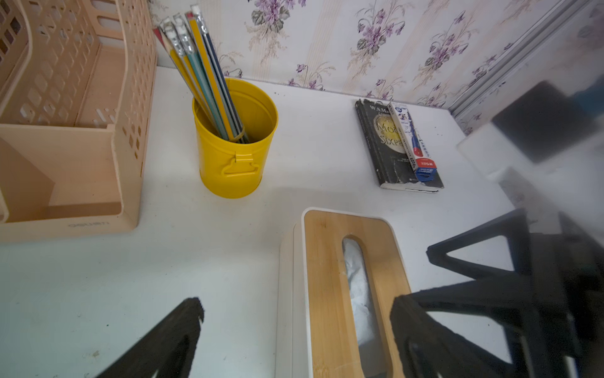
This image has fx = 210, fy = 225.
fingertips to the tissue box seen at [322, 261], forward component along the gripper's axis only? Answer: ~9.2 centimeters
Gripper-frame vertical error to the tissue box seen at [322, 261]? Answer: Down 6.7 centimeters
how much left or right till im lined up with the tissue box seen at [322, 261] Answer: Right 2.4 centimeters
